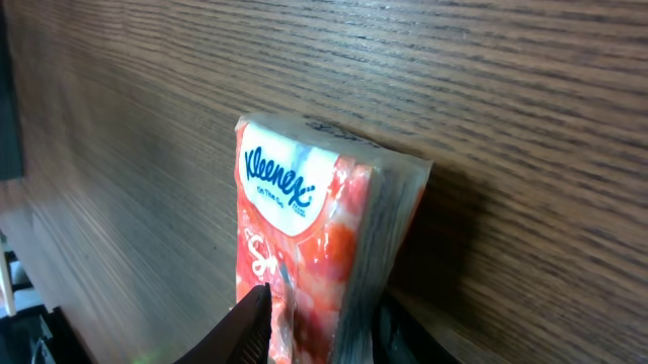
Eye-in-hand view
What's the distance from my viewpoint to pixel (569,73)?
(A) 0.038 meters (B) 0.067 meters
B
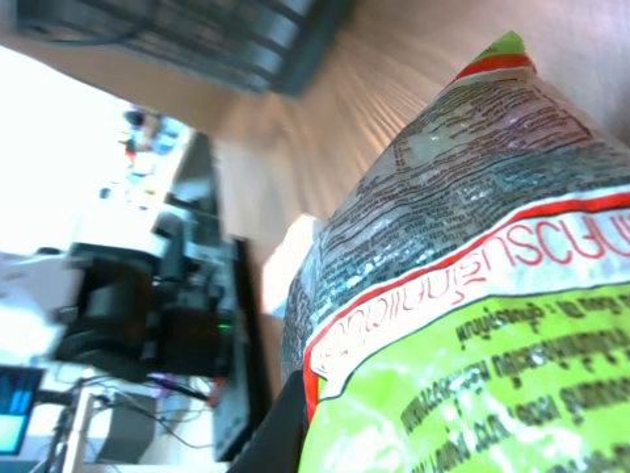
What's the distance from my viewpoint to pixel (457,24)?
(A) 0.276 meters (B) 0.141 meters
A
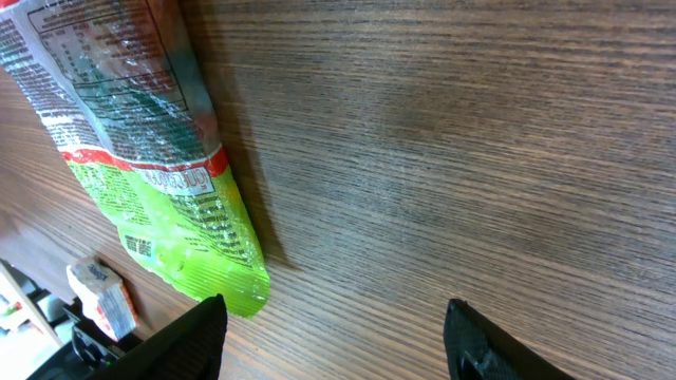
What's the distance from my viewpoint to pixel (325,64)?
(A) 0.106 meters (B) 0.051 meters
A
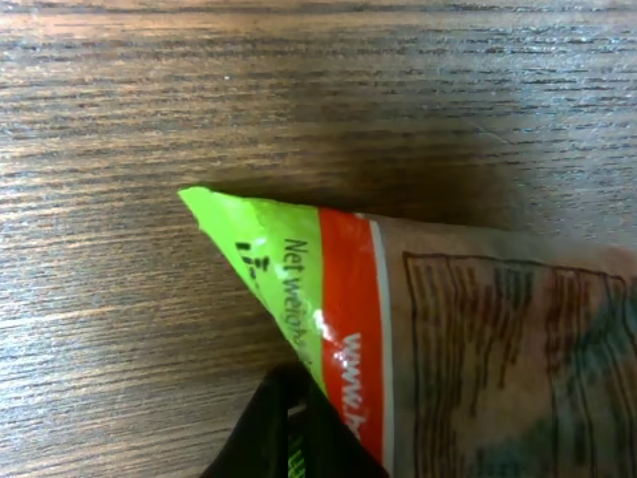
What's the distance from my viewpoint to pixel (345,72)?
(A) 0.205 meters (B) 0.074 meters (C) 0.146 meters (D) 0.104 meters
B
